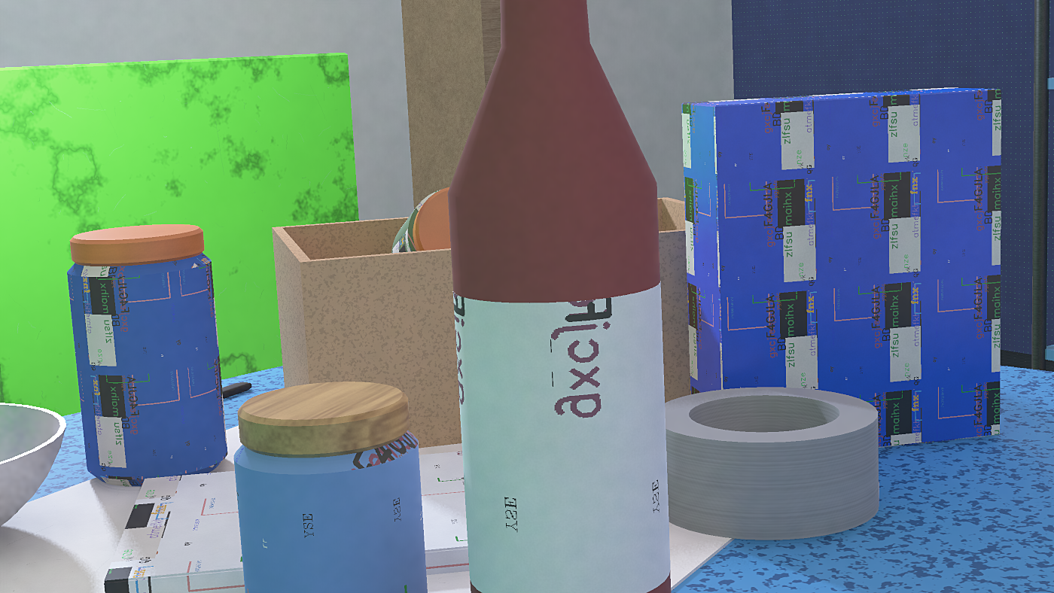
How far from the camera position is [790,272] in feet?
2.680

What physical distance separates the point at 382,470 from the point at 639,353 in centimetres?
11.6

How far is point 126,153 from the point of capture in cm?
215.1

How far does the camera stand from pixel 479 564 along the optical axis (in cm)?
53.7

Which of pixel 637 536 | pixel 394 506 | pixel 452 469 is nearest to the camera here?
pixel 637 536

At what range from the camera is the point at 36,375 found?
81.71 inches

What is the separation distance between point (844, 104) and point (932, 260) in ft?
0.343

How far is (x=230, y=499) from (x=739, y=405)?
0.274 meters

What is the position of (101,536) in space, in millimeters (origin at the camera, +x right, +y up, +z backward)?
(-219, -123, -754)

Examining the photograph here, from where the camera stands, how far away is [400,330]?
88.0cm

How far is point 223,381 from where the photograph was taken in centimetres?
111.7

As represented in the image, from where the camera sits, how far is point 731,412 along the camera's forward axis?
782 millimetres

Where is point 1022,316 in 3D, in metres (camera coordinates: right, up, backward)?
(1.586, -0.064, -4.685)

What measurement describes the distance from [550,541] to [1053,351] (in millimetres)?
1368

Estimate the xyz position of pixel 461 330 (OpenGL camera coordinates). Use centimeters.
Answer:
(-2.3, -1.2, -52.6)

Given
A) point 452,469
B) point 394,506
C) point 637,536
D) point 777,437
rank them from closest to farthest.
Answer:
point 637,536, point 394,506, point 777,437, point 452,469

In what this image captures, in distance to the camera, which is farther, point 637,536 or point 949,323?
point 949,323

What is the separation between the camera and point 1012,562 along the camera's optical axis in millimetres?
657

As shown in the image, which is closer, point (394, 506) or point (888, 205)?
point (394, 506)

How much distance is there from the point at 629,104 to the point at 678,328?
4.464m

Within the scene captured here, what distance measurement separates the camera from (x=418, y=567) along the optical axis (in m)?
0.584

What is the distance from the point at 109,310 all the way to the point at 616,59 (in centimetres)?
456.3
